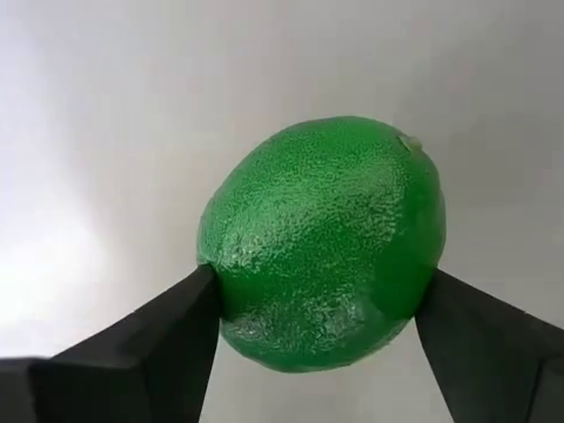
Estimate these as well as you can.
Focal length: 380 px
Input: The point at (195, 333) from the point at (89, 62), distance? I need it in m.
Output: Approximately 0.15 m.
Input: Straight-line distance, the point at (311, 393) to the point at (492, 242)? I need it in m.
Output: The distance is about 0.13 m.
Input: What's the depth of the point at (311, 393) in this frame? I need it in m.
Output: Estimated at 0.22 m.
